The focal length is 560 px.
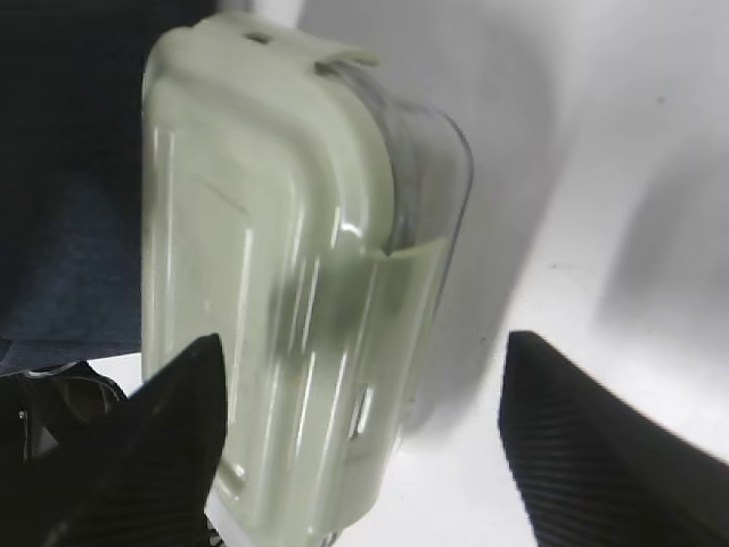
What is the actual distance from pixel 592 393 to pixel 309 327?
0.06 meters

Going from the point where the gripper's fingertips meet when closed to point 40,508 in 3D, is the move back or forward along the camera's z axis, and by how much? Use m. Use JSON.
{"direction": "back", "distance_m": 0.060}

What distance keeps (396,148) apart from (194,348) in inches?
2.15

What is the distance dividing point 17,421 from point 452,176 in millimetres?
537

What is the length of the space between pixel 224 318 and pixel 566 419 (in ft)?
0.29

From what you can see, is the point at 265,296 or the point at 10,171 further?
the point at 10,171

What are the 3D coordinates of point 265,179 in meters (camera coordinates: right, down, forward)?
(-0.021, -0.015, 0.117)

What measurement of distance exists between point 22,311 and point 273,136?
6.35 inches

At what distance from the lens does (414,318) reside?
127 mm

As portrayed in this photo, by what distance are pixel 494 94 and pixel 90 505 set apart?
0.13 meters

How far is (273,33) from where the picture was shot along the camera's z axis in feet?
0.43

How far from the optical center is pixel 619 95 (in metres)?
0.12

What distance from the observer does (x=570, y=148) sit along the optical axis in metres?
0.14

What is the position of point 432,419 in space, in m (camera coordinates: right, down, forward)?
(0.022, 0.056, 0.187)

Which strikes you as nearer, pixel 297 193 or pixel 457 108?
pixel 297 193

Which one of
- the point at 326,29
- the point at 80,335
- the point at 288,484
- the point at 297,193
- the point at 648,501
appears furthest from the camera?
the point at 80,335

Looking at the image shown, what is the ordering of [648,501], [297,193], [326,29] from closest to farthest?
[648,501] < [297,193] < [326,29]

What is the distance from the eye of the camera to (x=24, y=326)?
0.22 meters

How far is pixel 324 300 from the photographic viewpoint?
117 mm

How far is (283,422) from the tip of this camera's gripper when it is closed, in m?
0.03

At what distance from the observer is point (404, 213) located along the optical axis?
0.365 feet

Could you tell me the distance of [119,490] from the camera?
2.76 inches

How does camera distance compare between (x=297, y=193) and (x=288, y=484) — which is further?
(x=288, y=484)

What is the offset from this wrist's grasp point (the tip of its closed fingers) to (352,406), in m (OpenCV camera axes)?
(-0.002, 0.010, 0.009)

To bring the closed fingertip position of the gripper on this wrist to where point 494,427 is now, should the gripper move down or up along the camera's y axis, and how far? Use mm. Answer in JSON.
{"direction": "down", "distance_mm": 27}

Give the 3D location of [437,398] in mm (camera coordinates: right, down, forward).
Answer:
(23, 48, 183)

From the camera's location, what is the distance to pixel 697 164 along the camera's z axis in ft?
0.38
